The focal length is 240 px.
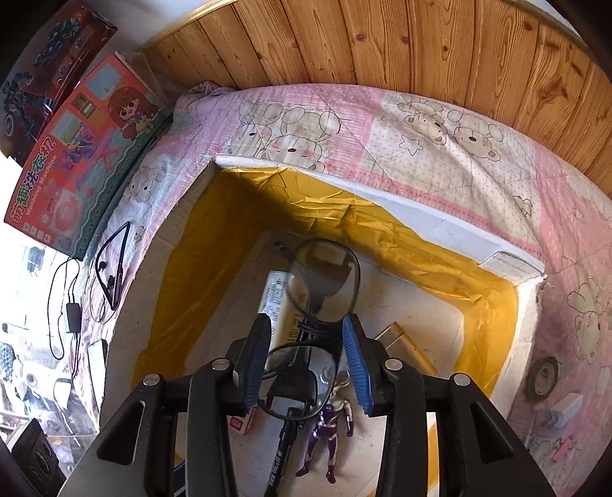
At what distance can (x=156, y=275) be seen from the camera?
0.489ft

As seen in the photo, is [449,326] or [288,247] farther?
[288,247]

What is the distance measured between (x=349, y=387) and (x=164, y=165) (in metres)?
0.47

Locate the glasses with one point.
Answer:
[325, 283]

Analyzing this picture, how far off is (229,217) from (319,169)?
0.445 feet

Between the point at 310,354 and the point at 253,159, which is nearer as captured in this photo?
the point at 253,159

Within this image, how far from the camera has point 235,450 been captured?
182mm

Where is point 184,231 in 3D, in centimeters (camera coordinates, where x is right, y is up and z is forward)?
(-9.0, 2.1, 15.9)

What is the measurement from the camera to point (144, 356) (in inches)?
6.03

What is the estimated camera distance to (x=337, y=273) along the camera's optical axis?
8.34 inches

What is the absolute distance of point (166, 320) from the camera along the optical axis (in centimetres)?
16.8

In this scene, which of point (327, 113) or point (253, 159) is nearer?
point (253, 159)

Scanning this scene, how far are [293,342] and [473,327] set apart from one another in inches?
5.65

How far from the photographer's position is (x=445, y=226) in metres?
0.10

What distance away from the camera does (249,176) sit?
6.05 inches

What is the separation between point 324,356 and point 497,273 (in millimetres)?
150

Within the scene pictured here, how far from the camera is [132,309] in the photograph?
0.14 m

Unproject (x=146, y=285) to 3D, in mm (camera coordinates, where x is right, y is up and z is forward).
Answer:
(-116, -19, 143)

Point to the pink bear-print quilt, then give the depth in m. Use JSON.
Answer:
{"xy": [383, 126], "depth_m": 0.265}
